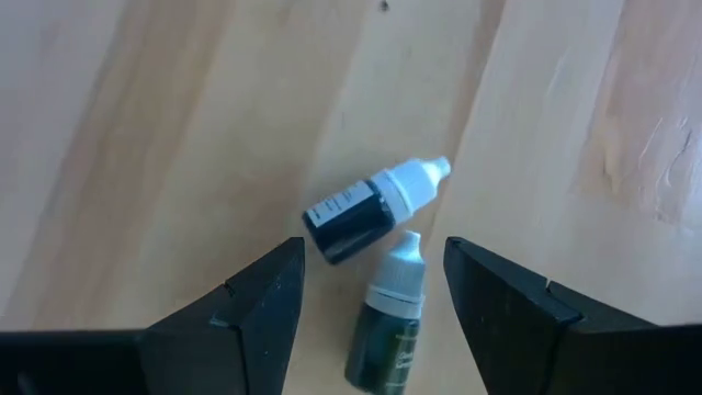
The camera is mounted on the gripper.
Input: Is it necessary for the white label to move right to become aligned with the motionless gripper?
Output: Yes
Input: What is the camera-frame offset (left/right, up/down, forward/back) of the small white-tipped bottle at (352, 218) relative to the white label at (337, 203)? (in mm) Count right and up and forward as positive.
Output: 4, -4, -2
